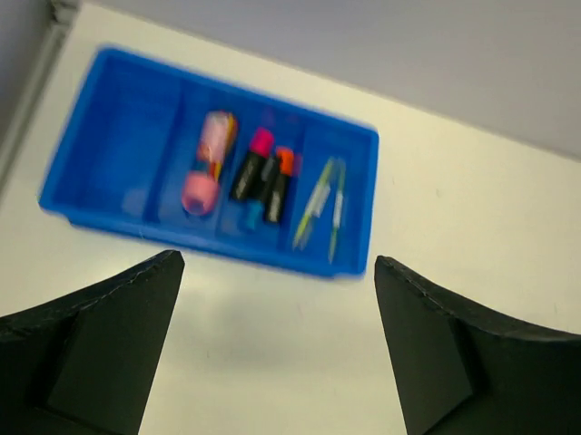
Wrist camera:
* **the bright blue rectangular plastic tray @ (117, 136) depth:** 44.9 cm.
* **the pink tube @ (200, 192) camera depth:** 41.8 cm.
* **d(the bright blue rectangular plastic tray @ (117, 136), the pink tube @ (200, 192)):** 13.9 cm.
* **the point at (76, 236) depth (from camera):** 41.4 cm.
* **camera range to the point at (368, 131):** 46.1 cm.
